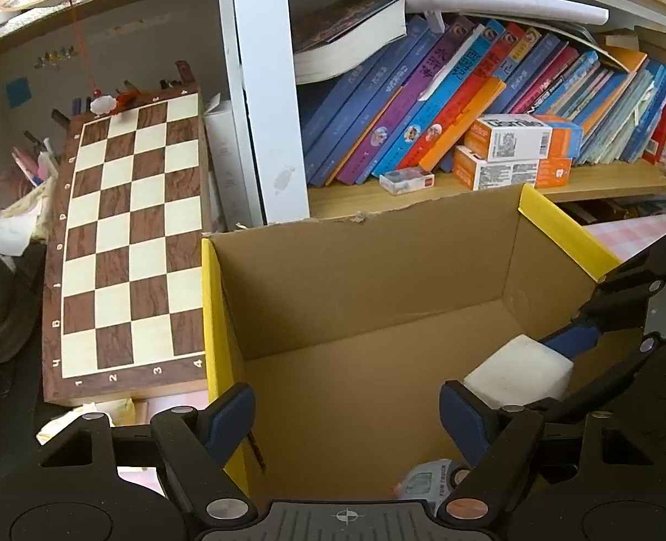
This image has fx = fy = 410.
Q1. Can you tell how far the spot at (125,368) is from the camera in centimetres? Use a full sentence.
A1. Looking through the camera, the spot at (125,368) is about 25.1 cm away.

Q2. whether the spot at (70,167) is farther from the viewer than the spot at (560,188)
Reply YES or NO.
A2. NO

Q3. How far into the scene is the spot at (349,470), counting from the camera in centimetres? Use a full sentence.
A3. The distance between the camera and the spot at (349,470) comes out to 23.7 cm.

Q4. Tell me how far into the scene the spot at (465,343) sits, measured from the camera. I need it in centimetres. Tell me briefly.
A4. The spot at (465,343) is at a depth of 31.4 cm.

